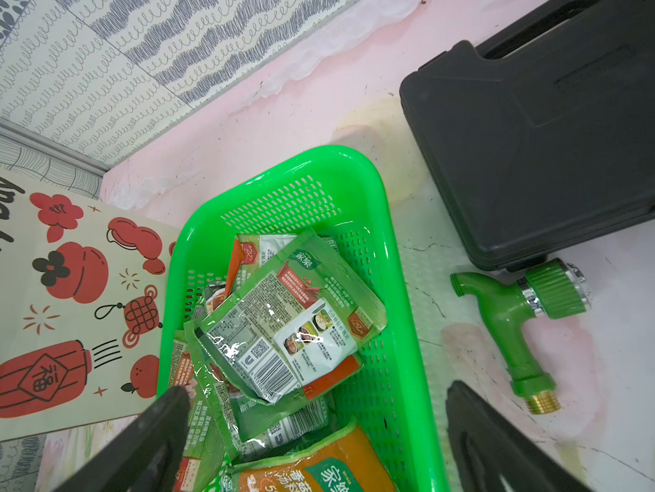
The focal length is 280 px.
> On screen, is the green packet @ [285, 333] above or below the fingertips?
above
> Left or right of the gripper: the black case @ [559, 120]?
right
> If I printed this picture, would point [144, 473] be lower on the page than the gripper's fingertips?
yes
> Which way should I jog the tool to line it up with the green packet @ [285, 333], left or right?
left
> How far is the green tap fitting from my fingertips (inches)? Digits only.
7.8
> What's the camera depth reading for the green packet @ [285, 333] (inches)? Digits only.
10.6
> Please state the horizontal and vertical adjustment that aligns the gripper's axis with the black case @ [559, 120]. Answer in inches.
right 6.8, then up 2.8
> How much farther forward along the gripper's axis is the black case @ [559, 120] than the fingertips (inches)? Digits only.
5.9
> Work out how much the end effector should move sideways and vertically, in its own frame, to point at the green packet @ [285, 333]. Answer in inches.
left 1.1, then down 4.3
